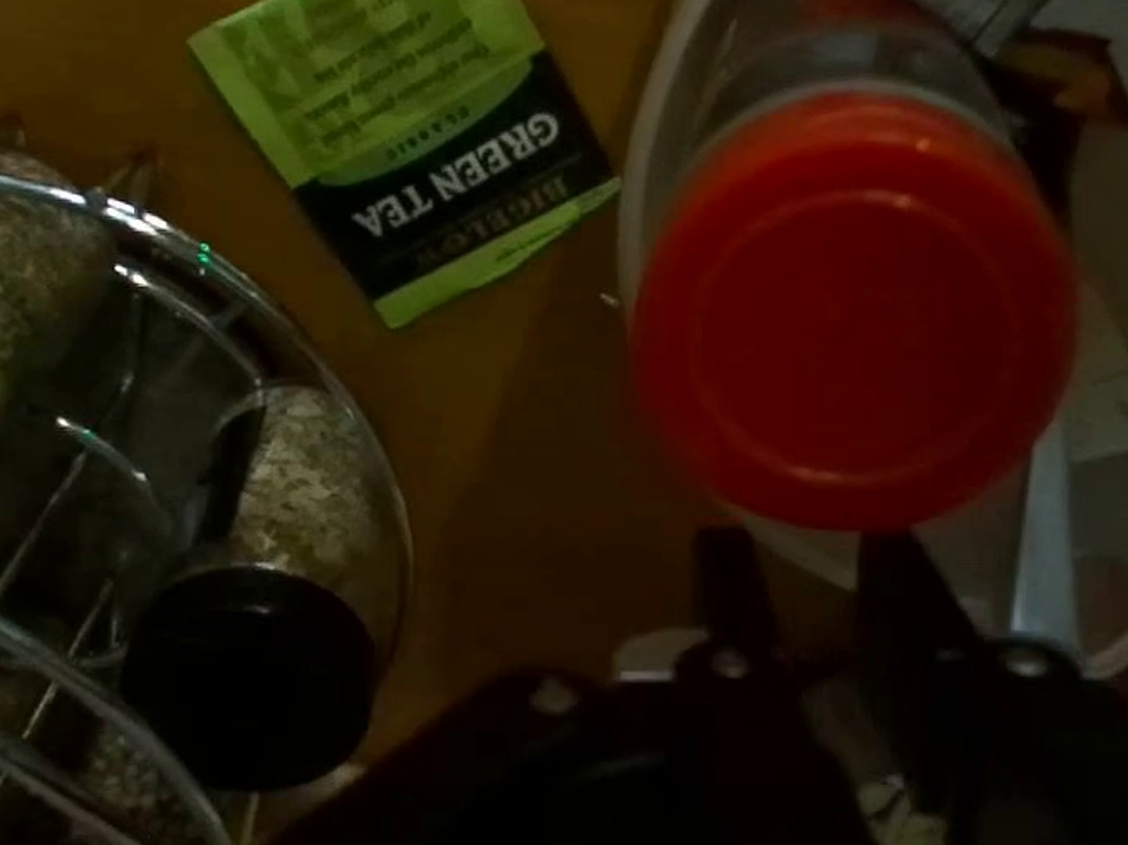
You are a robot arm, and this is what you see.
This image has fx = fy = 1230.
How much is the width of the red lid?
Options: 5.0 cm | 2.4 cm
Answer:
5.0 cm
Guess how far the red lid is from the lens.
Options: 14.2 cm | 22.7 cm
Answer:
14.2 cm
